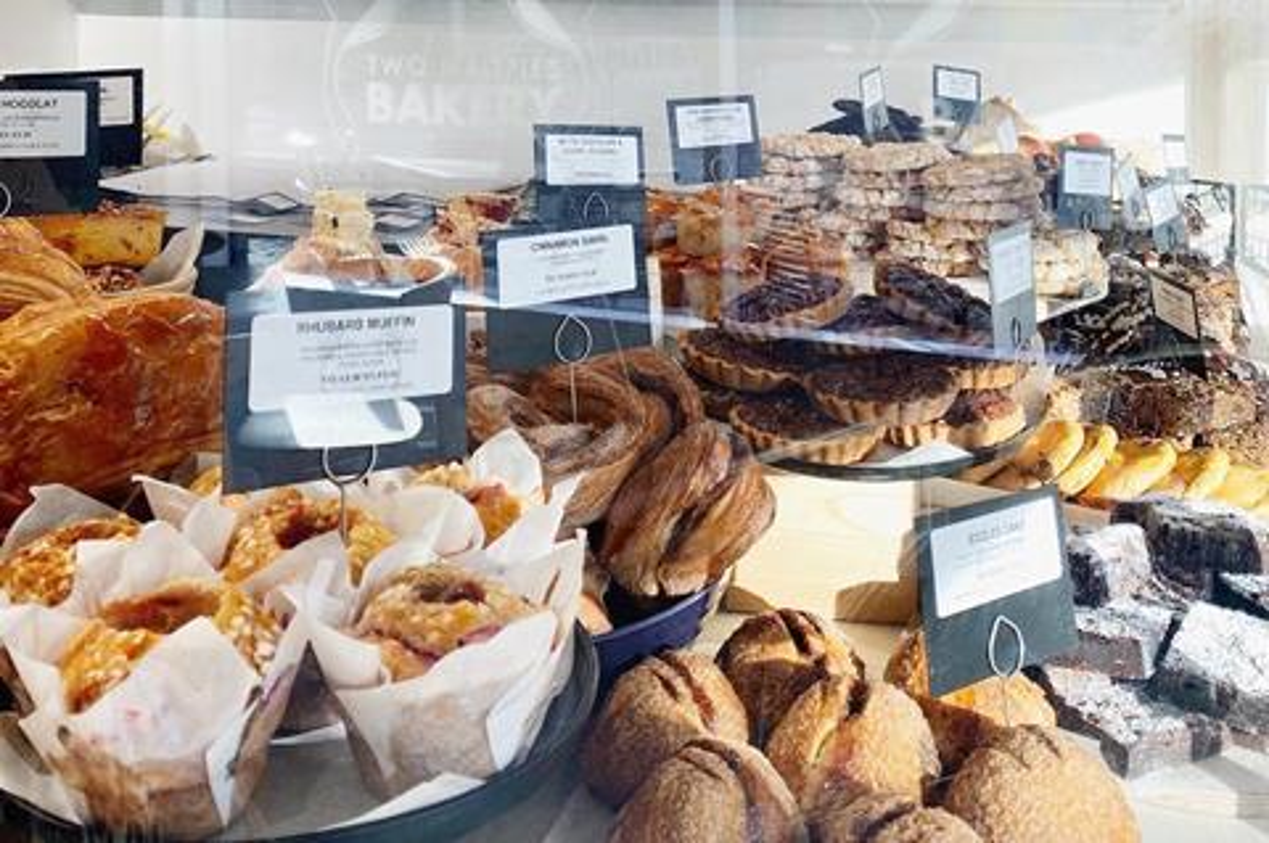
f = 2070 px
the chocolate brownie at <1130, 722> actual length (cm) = 9.0
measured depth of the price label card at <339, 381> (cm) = 79.7
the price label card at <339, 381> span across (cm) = 9.4
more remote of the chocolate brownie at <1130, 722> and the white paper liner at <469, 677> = chocolate brownie
